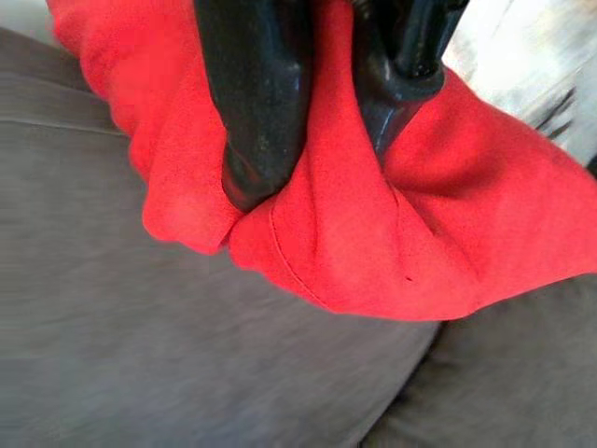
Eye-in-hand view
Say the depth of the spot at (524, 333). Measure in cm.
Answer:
32.9 cm or so.
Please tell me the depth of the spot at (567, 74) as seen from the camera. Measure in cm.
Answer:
About 82.2 cm.
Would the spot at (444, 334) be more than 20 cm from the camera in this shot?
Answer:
Yes.
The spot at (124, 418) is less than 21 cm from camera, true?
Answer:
No.
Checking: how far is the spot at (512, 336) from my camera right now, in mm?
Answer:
Roughly 334 mm.
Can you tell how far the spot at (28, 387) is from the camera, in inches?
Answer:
The depth is 10.0 in.
